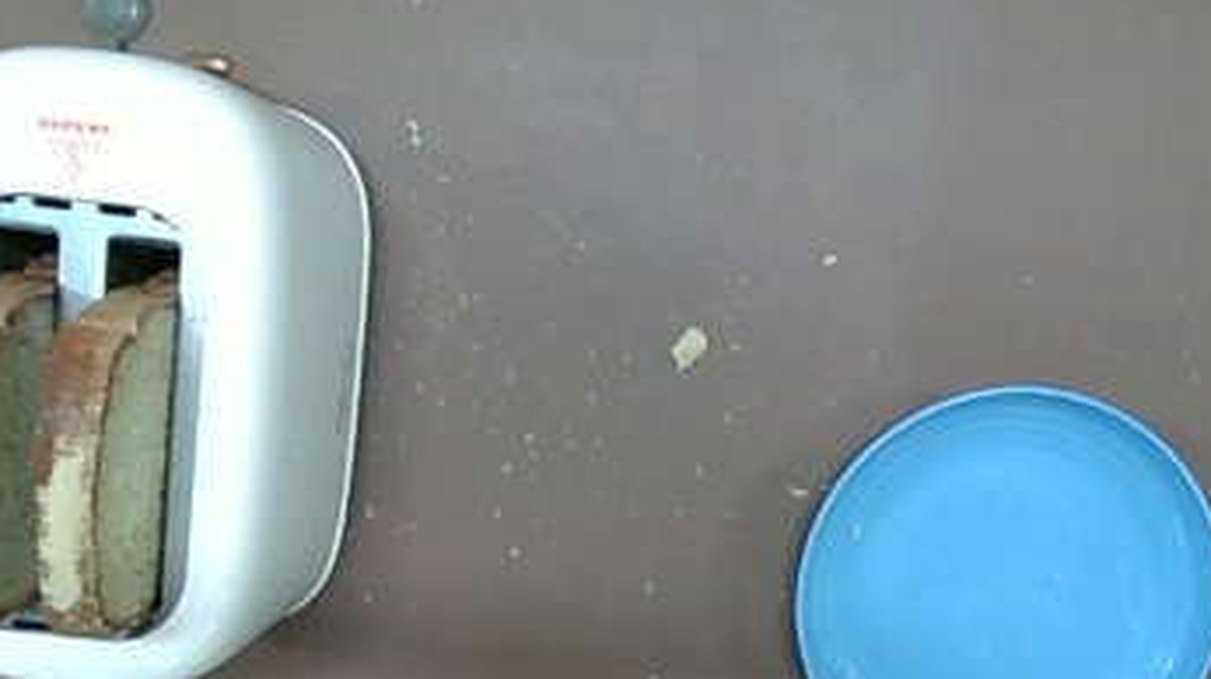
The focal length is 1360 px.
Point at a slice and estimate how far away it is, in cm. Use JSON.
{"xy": [106, 393], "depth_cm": 39.5}
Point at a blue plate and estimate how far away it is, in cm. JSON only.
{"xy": [1009, 579], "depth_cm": 63.7}
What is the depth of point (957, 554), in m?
0.635
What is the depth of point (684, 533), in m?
0.636
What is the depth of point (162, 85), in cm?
45.0
